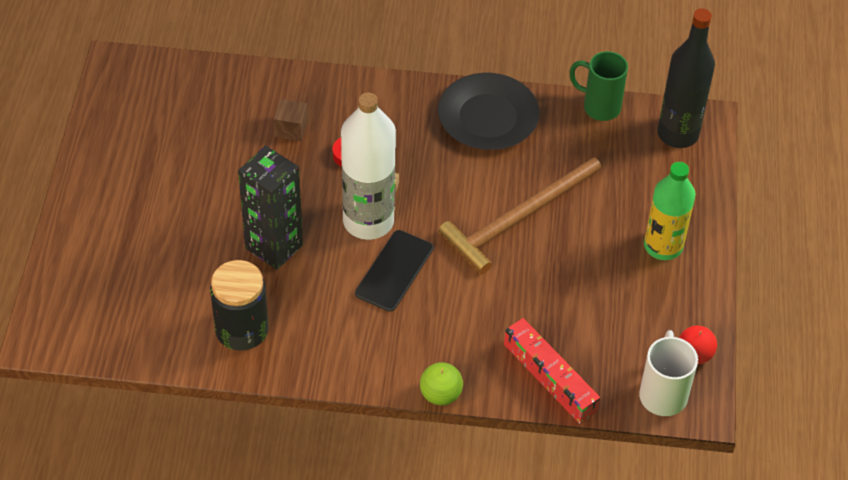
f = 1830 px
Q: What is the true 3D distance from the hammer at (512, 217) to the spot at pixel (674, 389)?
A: Around 1.5 ft, point to point.
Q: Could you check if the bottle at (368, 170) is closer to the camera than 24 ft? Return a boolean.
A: true
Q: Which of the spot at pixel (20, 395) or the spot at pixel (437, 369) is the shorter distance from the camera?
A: The spot at pixel (437, 369).
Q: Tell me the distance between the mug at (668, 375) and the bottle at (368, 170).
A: ~1.9 ft
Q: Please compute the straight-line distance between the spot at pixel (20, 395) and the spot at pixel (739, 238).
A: About 5.4 ft.
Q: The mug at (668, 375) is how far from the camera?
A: Looks like 9.7 ft.
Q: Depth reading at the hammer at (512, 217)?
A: Around 10.3 ft.
